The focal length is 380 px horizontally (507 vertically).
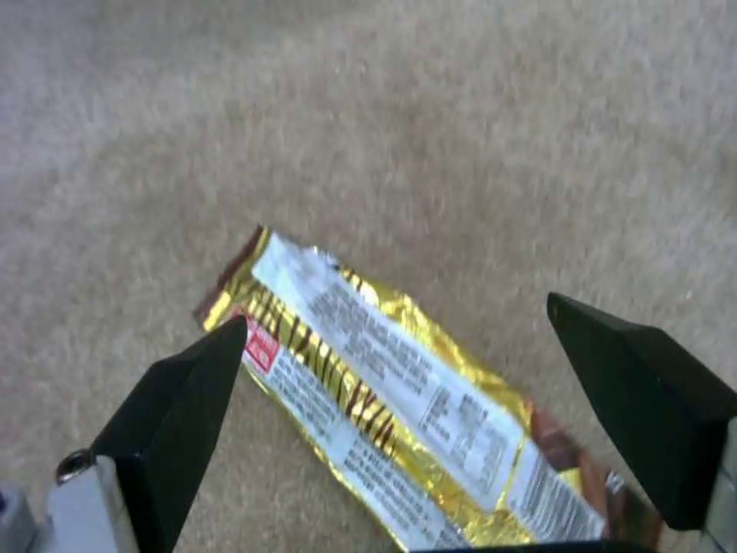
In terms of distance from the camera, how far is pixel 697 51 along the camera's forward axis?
23.3cm

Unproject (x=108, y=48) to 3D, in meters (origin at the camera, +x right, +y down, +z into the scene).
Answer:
(-0.172, -0.112, 0.250)

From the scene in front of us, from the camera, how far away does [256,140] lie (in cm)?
21.7

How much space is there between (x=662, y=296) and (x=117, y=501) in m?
0.21

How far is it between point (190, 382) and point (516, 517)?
12.1cm

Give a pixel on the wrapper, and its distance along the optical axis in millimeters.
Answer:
(400,399), 157 millimeters

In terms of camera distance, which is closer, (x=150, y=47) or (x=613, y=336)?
(x=613, y=336)

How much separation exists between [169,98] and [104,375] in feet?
0.43

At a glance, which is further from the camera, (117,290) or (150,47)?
(150,47)

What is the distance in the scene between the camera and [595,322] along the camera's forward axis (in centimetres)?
10.3

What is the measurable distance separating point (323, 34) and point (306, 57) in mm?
19

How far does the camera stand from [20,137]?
0.22 metres

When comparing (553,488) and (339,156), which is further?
(339,156)

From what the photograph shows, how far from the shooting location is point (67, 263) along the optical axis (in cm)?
19.3

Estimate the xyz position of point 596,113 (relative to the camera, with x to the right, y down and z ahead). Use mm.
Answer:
(132, -69, 217)

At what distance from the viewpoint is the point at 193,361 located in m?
0.09

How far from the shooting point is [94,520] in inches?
2.51

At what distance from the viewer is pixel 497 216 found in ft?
0.64
